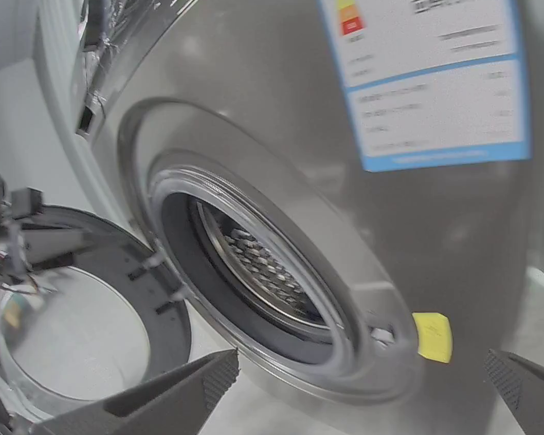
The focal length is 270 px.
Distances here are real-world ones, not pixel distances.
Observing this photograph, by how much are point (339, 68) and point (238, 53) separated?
0.177ft

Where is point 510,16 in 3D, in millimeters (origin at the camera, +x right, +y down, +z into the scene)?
(61, -58, 43)

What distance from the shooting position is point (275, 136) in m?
0.13

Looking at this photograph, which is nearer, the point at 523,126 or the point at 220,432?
the point at 523,126

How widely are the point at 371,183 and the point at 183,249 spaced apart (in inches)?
14.97

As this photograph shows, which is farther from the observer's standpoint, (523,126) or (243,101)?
(243,101)

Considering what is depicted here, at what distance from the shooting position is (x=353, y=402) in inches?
12.01

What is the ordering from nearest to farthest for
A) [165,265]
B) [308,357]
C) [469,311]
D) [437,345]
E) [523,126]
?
[523,126], [469,311], [437,345], [308,357], [165,265]

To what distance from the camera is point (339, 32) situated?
3.18 inches

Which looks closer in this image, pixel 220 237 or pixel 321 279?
pixel 321 279

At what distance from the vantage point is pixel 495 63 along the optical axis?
5.2cm

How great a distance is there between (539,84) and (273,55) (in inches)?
3.92

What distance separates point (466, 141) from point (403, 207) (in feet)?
0.13

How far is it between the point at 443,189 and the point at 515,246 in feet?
0.13

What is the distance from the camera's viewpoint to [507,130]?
0.06 meters

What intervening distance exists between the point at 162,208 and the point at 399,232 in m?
0.31

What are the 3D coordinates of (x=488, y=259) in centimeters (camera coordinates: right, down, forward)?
(8.8, 1.8, 8.5)

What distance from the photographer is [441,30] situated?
58mm

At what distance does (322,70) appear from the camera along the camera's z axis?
9.4 centimetres

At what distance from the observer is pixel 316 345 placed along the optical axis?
381 millimetres

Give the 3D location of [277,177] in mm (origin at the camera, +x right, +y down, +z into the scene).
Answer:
(3, -22, 150)

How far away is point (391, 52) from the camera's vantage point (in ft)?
0.24

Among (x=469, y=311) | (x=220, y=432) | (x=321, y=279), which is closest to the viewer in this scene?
(x=469, y=311)
